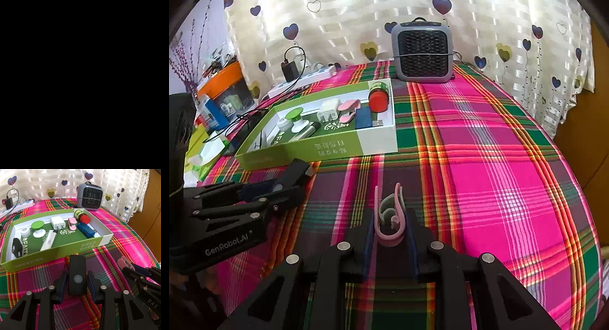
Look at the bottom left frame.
What is the true 3D distance from the green box near (54, 254) to the black remote near (77, 274)? Answer in a sentence. -> That's roughly 5.0 cm.
What's the z-distance of the black remote near (77, 274) from the camera? Answer in a sentence. -> The depth is 10.7 cm.
Which of the spot at (95, 303) or the green box near (54, 254) is the shorter distance from the camera? Tell me briefly. -> The spot at (95, 303), by the look of it.
